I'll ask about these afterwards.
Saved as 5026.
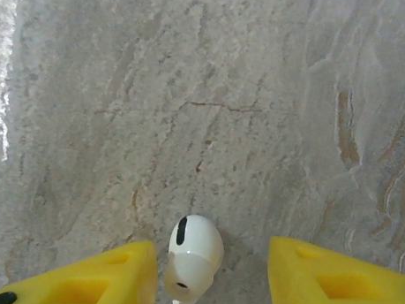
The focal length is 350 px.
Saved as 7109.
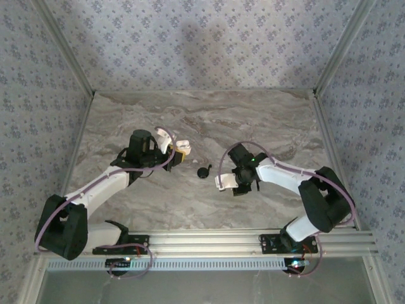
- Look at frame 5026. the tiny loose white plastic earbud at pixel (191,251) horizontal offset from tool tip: Left by 6 mm
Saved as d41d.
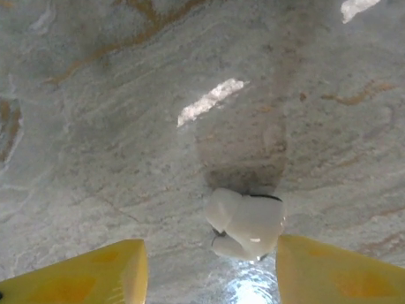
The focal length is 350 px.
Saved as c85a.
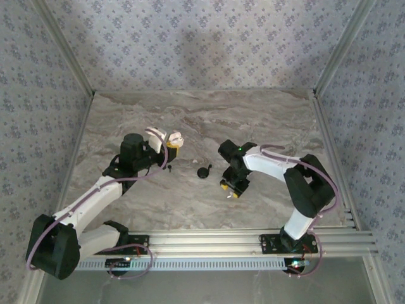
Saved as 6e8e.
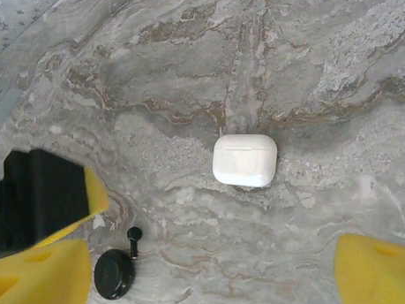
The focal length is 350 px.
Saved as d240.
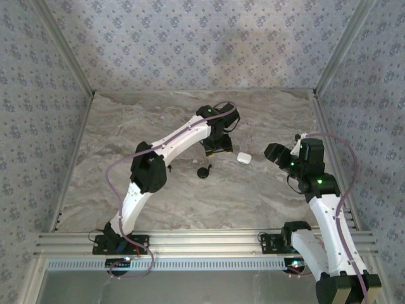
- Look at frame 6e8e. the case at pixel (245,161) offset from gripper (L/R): Right by 29 mm
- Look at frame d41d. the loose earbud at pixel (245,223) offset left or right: Right by 9 mm
